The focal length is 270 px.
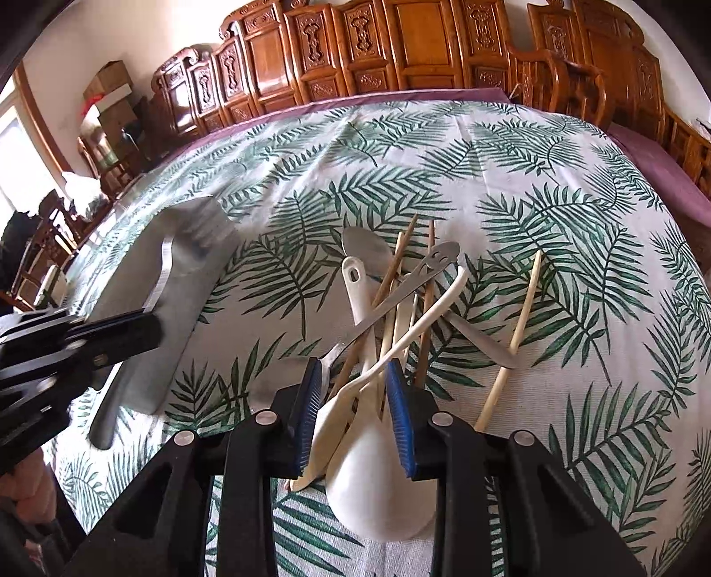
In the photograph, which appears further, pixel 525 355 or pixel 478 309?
pixel 478 309

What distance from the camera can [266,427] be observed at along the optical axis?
0.072 meters

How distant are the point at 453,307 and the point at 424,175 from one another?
0.156 metres

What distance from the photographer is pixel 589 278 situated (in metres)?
0.150

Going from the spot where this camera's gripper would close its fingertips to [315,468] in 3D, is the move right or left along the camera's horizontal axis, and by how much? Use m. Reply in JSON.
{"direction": "left", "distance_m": 0.021}

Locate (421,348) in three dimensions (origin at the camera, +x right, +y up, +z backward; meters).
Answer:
(0.039, -0.028, -0.153)

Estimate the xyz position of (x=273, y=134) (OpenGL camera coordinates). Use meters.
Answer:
(-0.160, 0.329, -0.456)

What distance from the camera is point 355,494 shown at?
94 millimetres

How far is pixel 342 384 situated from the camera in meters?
0.149

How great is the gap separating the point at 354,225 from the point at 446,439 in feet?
0.636

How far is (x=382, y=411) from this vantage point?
123 millimetres

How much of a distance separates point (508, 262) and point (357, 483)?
0.561 feet

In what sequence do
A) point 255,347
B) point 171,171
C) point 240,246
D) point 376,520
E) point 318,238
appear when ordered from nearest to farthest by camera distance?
point 376,520
point 255,347
point 318,238
point 240,246
point 171,171

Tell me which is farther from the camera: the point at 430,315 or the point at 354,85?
the point at 354,85

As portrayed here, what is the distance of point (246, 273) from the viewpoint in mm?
226

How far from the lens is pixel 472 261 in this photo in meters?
0.182

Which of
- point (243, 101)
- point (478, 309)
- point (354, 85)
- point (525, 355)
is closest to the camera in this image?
point (525, 355)

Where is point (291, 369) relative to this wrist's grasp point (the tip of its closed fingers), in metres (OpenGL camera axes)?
(-0.041, -0.007, -0.036)

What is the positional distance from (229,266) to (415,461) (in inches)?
9.21

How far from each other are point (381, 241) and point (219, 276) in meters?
0.153

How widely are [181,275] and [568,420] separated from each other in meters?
0.286

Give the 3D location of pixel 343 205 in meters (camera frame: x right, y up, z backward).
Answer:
(-0.010, 0.090, -0.249)

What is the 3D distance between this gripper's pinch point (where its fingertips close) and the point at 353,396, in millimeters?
13

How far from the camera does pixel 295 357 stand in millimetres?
169

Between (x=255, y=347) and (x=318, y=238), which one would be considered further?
(x=318, y=238)

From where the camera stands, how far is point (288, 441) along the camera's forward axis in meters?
0.070

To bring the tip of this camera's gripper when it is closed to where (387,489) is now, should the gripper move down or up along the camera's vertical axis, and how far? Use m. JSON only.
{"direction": "down", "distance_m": 0.042}
